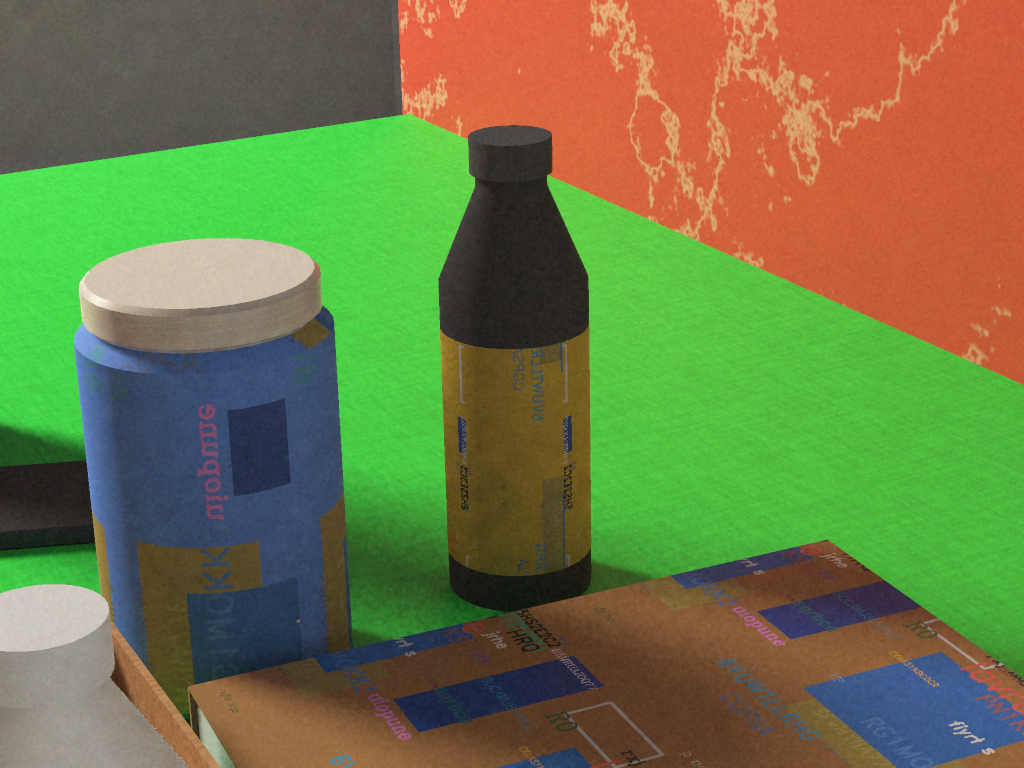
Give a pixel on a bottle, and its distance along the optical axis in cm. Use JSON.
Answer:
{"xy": [515, 384], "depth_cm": 71.9}

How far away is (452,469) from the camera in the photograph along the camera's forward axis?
2.449ft

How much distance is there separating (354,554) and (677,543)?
0.129m

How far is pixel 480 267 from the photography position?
2.333 feet

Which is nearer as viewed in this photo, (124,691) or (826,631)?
(124,691)

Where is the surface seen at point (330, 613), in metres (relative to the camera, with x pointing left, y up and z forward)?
(0.062, -0.079, 0.687)

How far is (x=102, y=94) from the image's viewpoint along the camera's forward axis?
6.784 ft

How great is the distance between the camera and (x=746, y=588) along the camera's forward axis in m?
0.705

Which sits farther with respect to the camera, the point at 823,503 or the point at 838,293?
the point at 838,293

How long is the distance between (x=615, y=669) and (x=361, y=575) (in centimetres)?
16.1

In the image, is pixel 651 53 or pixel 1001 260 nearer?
pixel 1001 260

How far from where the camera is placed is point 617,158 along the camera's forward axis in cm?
124.7

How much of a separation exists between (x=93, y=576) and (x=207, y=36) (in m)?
1.358

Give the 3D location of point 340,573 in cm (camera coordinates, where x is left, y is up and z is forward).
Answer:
(5.9, -6.5, 69.2)

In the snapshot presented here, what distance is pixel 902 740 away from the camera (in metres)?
0.609

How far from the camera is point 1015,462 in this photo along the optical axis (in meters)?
0.871

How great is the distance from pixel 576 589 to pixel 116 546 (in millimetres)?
184

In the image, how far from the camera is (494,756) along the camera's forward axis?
23.83 inches
